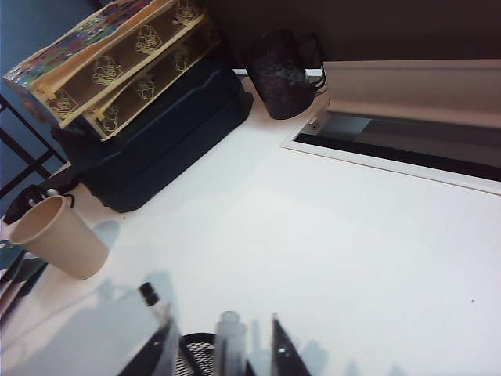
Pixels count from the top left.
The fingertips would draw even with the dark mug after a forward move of 42.4 centimeters.
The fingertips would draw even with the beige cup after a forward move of 24.6 centimeters.
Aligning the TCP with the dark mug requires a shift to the right.
